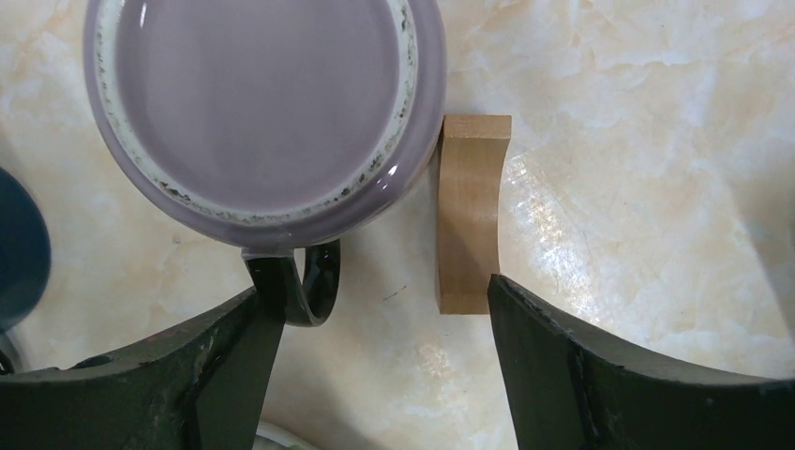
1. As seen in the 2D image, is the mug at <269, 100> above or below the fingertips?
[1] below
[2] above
[2] above
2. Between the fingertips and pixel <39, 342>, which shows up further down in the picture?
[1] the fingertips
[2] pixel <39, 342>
[2] pixel <39, 342>
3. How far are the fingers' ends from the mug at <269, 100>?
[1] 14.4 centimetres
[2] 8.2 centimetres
[2] 8.2 centimetres
